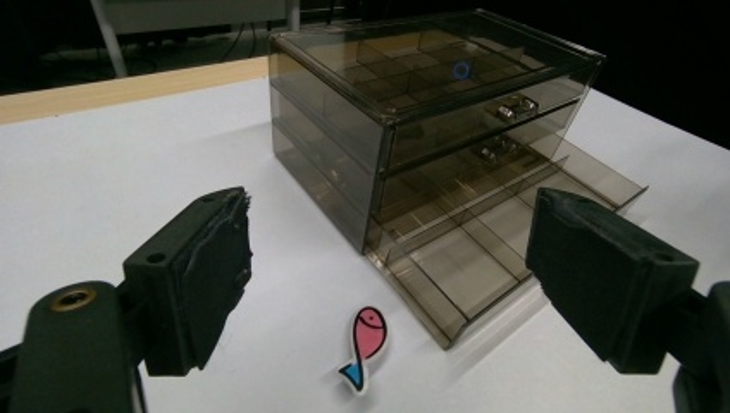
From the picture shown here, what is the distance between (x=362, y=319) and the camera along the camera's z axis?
21.7cm

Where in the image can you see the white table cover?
(112, 181)

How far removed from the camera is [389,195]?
0.230 meters

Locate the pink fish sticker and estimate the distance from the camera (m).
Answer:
(365, 345), 0.204 m

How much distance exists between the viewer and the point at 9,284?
211 mm

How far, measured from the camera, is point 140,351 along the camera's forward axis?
6.8 cm

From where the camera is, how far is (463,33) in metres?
0.334

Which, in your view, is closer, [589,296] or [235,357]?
[589,296]

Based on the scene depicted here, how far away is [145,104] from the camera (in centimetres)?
36.0

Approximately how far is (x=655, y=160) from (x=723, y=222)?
92 mm

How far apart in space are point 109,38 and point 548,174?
1555 mm

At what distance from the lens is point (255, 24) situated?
2085 millimetres

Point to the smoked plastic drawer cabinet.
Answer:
[414,95]

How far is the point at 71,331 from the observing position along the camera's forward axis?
5.6cm

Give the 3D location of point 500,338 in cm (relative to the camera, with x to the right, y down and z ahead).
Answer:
(8.1, 7.9, 22.4)

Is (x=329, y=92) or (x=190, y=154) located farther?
(x=190, y=154)

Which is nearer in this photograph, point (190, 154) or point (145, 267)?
point (145, 267)

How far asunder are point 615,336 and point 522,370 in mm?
164

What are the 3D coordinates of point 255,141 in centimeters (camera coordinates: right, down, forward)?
(-9.9, -5.9, 33.8)

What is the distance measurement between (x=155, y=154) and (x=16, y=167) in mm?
95
